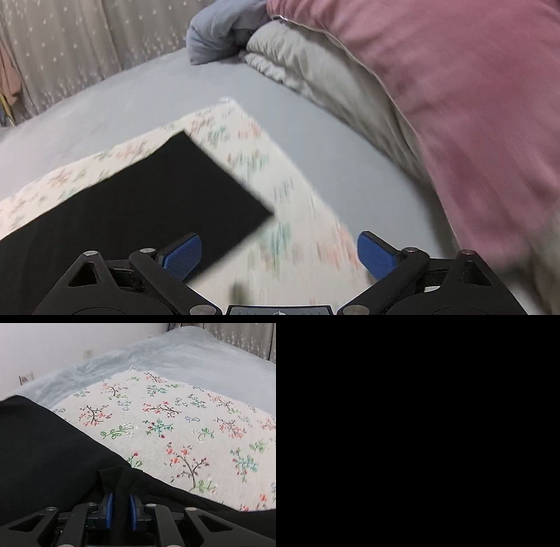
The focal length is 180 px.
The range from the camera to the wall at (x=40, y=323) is 79.1 centimeters.
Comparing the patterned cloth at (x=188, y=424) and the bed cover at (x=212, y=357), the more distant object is the bed cover.
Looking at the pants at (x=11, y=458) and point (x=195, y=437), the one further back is point (x=195, y=437).
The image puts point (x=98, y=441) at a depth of 23.8 centimeters.
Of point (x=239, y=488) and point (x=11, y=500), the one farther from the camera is point (x=239, y=488).
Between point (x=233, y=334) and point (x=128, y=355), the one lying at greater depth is point (x=233, y=334).
